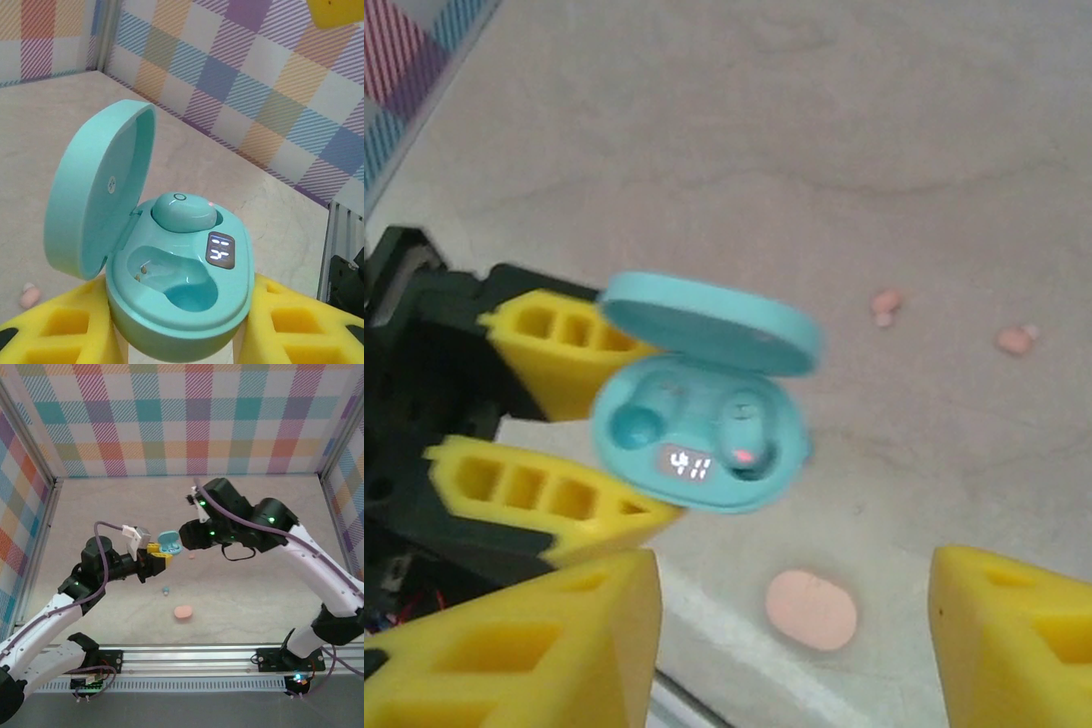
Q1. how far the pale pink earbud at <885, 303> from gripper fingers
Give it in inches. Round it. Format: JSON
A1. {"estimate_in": 14}

